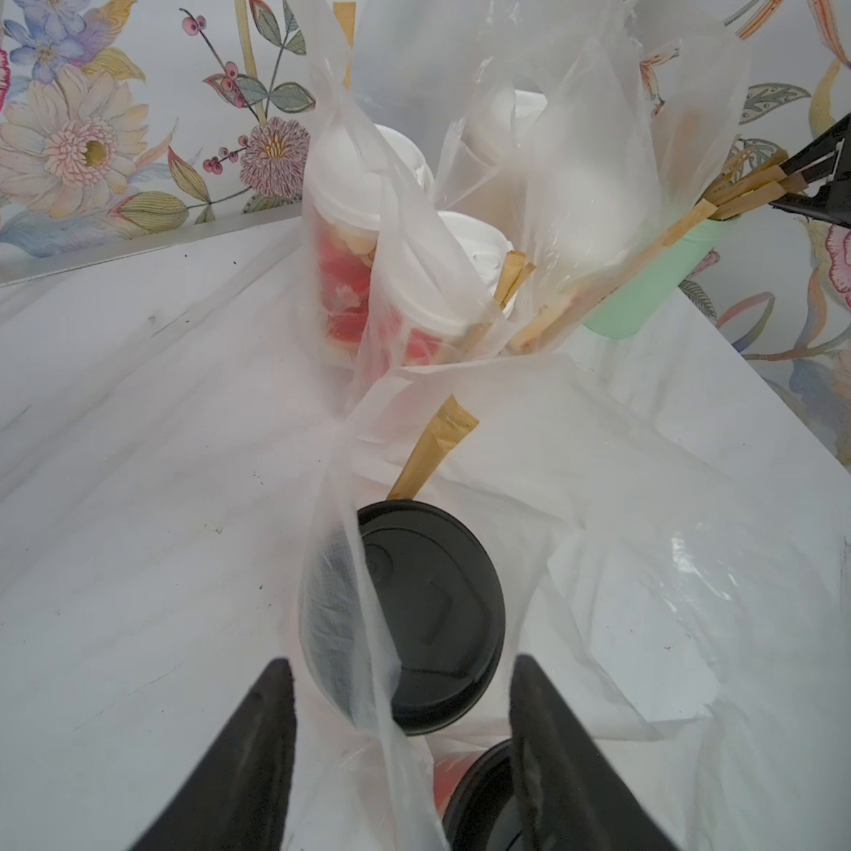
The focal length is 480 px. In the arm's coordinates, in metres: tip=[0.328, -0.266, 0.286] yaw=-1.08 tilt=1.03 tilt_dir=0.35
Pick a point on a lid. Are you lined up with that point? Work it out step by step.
Lid: pixel (432, 571)
Spot straight below the gripper: (318, 714)
Offset right in the picture: about 0.034 m
Offset up in the picture: about 0.048 m
Picture right, in the arm's axes = (cos(yaw), sin(yaw)) = (cos(-1.08), sin(-1.08)) = (0.471, -0.882)
Picture up, in the arm's axes = (-sin(yaw), cos(yaw)) = (0.882, 0.471)
Move = offset right * picture right + offset up * picture up = 0.034 * (0.471, -0.882) + 0.048 * (0.882, 0.471) = (0.058, -0.007) m
Target = tip + move = (0.328, -0.266) + (0.058, -0.007) = (0.386, -0.273) m
Length of the move = sqrt(0.058^2 + (-0.007)^2) = 0.058 m
Lined up (within 0.02 m)? 0.058 >= 0.02, so no
